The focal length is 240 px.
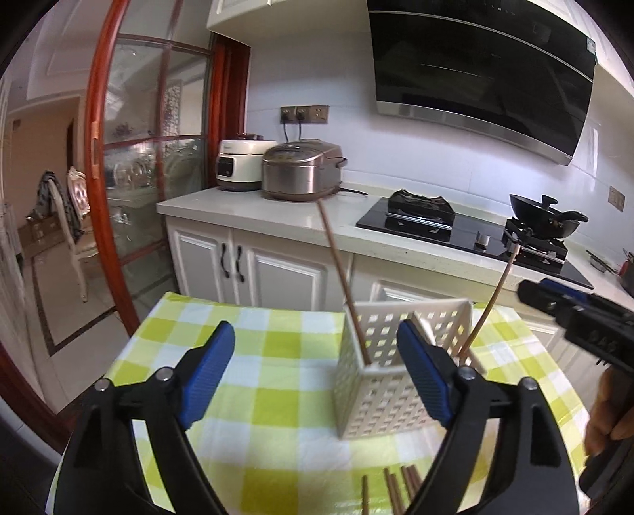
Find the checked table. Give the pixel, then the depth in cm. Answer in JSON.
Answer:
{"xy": [277, 345], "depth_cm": 36.1}

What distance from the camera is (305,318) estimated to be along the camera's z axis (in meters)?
0.424

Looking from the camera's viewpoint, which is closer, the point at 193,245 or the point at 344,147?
the point at 193,245

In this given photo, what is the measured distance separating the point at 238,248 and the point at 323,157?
16.03 inches

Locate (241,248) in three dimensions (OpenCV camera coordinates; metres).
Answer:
(-0.230, -0.036, 0.729)

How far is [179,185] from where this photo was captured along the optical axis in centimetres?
107.6

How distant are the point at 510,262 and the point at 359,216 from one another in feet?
1.656

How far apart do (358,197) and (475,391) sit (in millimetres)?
938

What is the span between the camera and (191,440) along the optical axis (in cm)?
19.8

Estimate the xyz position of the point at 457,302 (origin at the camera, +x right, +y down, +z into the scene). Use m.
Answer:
(0.154, 0.046, 0.234)

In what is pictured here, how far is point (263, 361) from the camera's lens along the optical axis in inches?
12.89

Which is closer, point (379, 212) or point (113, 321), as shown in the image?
point (379, 212)

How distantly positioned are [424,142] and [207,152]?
3.544 feet

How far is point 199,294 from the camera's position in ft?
3.057

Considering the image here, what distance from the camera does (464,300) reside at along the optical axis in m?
0.234

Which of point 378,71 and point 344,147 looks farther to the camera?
point 344,147

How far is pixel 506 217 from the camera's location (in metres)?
0.840

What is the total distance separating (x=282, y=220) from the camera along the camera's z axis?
63.4 cm
